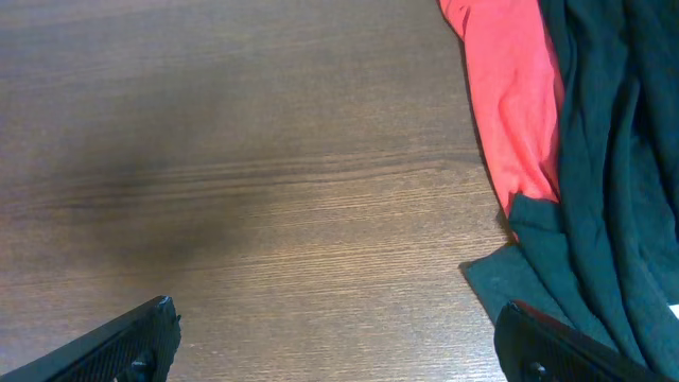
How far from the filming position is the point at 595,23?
14.16 inches

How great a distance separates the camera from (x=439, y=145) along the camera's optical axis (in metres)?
0.341

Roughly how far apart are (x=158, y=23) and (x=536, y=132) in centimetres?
46.3

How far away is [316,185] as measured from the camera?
13.20 inches

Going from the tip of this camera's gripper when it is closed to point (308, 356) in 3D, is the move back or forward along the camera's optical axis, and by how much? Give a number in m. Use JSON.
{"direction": "forward", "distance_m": 0.184}

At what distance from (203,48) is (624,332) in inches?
19.37

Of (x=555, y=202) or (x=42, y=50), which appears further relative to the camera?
(x=42, y=50)

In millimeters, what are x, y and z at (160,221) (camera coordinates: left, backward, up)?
(171, -334, -31)

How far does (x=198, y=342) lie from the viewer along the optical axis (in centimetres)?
28.9

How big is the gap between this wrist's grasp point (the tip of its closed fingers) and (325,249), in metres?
0.217

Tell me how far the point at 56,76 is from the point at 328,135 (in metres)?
0.350

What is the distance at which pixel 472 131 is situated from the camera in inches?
13.57

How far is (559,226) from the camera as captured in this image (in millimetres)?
290

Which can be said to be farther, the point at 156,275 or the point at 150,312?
the point at 156,275

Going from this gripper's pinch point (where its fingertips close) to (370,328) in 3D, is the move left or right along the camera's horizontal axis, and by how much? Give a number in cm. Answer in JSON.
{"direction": "right", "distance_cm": 2.9}

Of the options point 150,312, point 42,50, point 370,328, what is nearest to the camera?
point 150,312

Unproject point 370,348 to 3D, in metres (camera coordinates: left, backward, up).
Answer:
(-0.028, -0.277, -0.128)

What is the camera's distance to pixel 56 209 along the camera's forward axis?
347 mm

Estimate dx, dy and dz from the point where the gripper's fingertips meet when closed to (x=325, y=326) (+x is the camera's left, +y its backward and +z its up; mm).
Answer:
(9, -191, -79)

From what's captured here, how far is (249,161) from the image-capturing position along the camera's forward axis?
1.152 feet

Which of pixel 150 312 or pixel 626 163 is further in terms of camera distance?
pixel 626 163

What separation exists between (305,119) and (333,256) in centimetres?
14.9

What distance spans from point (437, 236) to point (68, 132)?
41.4 centimetres

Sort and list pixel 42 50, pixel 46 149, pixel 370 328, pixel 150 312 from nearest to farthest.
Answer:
pixel 150 312, pixel 370 328, pixel 46 149, pixel 42 50

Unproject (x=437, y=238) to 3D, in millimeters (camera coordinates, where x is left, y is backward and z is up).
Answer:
(-90, -307, -43)

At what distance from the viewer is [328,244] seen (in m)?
0.312

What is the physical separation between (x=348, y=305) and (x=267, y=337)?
0.072 metres
